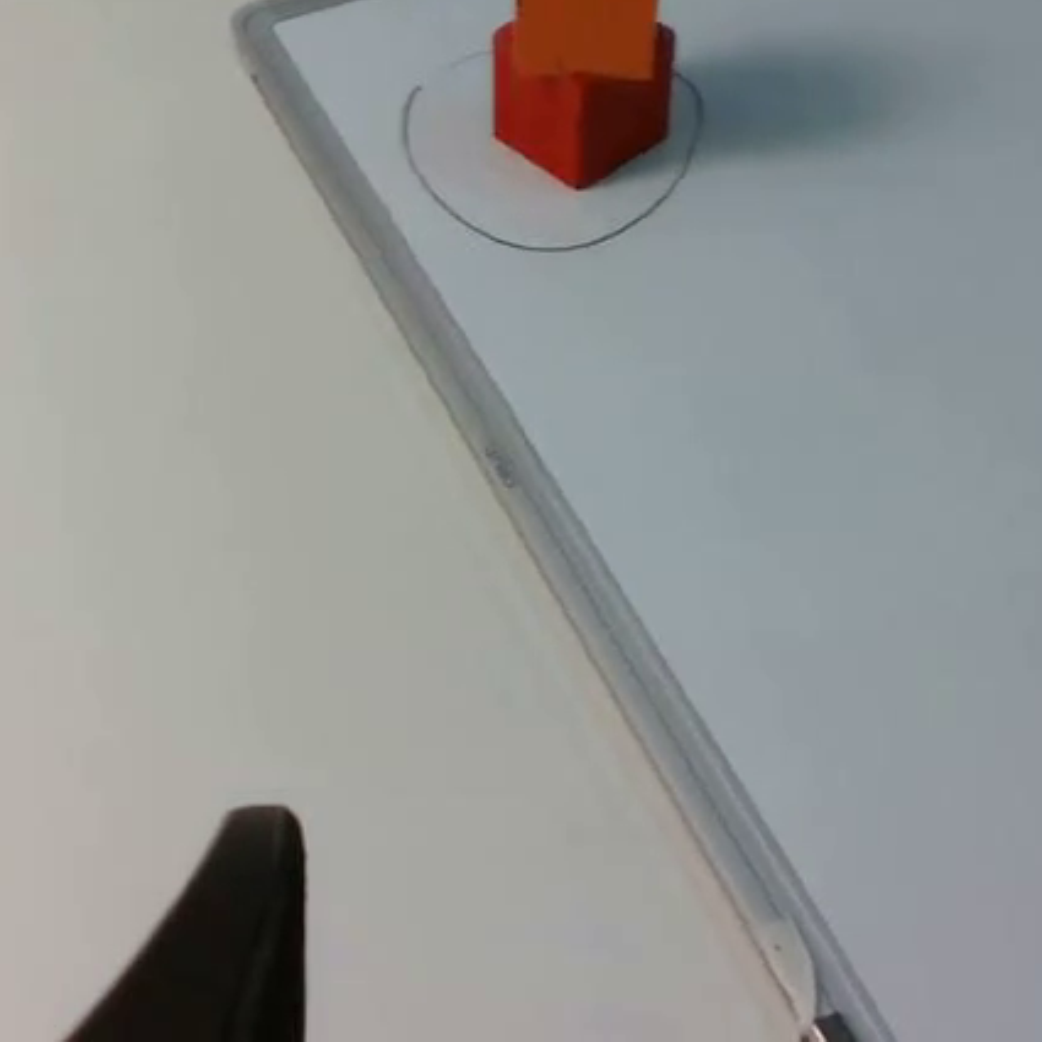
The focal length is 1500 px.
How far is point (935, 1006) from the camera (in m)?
0.379
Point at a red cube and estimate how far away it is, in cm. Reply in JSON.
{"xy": [577, 123], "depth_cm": 56.6}
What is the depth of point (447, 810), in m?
0.423
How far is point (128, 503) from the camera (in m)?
0.503
